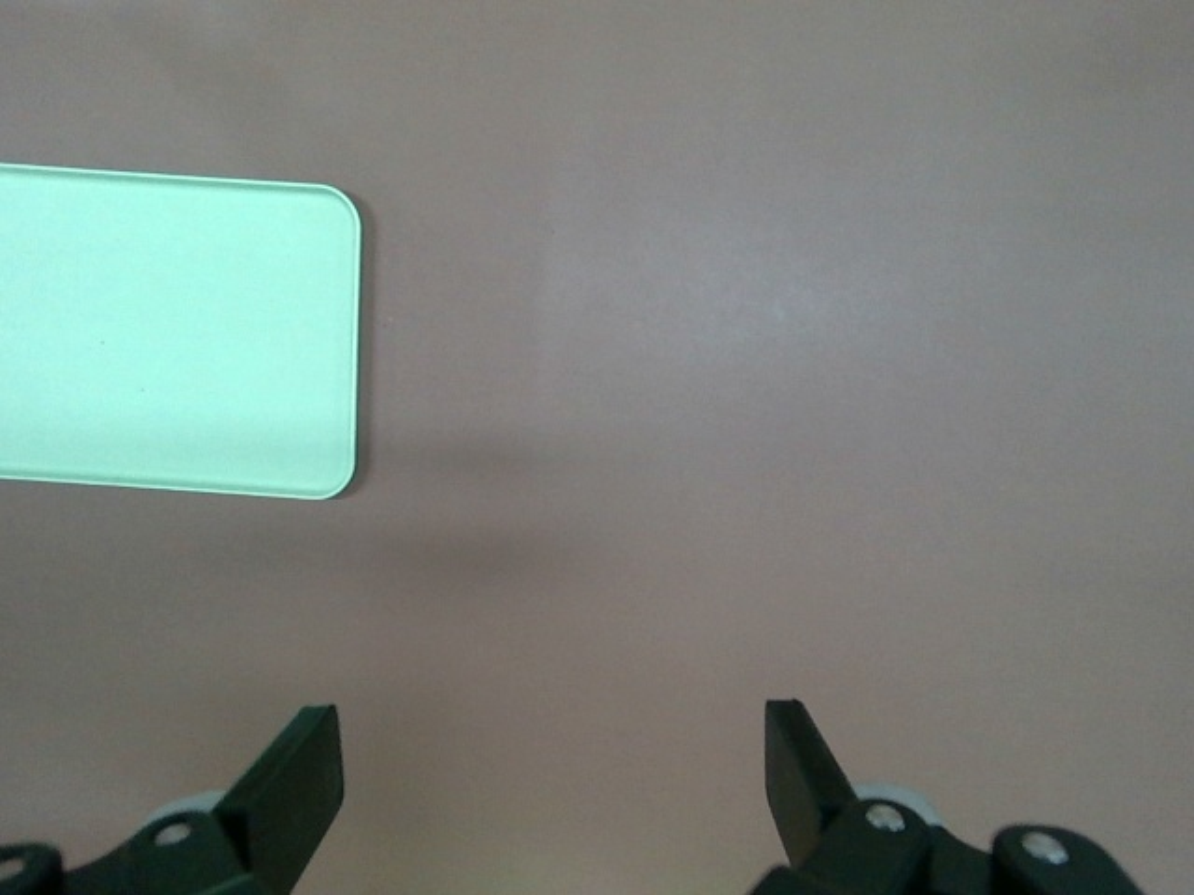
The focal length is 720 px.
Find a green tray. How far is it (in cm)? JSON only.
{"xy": [180, 312], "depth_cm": 61.4}
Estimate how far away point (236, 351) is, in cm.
61.8
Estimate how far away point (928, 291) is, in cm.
60.3
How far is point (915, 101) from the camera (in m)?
0.58
